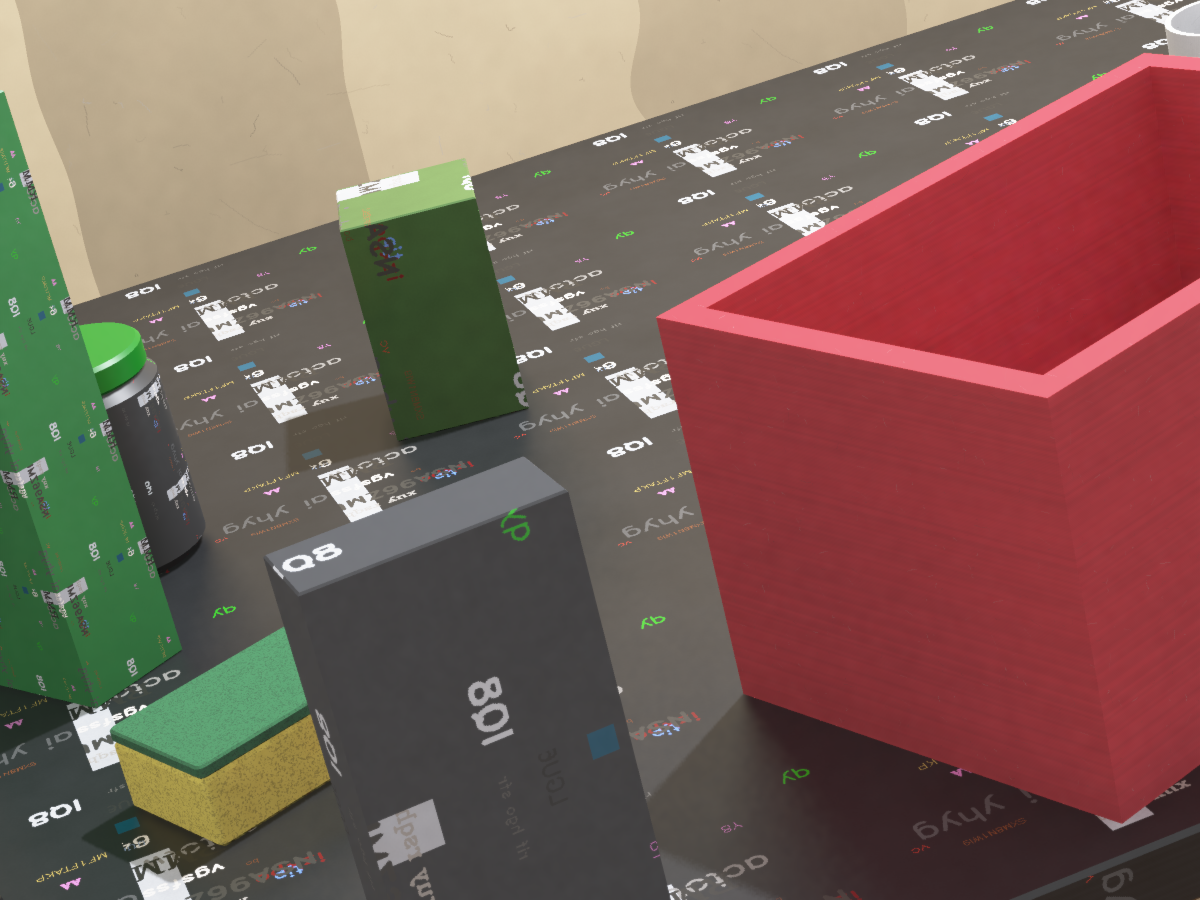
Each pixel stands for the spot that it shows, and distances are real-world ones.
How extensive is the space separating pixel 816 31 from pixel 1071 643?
100.5 cm

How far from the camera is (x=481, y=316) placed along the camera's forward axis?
1.49 meters

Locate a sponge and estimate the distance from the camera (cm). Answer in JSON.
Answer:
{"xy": [225, 745], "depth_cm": 115.5}

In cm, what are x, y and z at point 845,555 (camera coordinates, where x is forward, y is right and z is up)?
(108.6, 9.3, -4.0)

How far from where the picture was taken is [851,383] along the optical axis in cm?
103.9

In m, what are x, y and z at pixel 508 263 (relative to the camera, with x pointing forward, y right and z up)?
(1.727, -0.055, 0.112)

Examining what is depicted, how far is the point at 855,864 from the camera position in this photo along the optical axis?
104.5cm

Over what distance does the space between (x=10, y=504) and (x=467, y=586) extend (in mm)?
415

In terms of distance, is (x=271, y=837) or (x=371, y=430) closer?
(x=271, y=837)

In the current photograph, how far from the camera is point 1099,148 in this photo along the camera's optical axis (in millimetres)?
1244

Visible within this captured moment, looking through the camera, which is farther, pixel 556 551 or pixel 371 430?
pixel 371 430

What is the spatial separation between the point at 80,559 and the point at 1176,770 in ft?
1.67

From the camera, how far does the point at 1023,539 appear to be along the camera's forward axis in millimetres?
1004

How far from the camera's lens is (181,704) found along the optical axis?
3.929 ft

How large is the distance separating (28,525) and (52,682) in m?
0.09

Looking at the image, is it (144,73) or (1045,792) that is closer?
(1045,792)

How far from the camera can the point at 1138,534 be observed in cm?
100.7

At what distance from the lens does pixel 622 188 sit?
1.81 metres
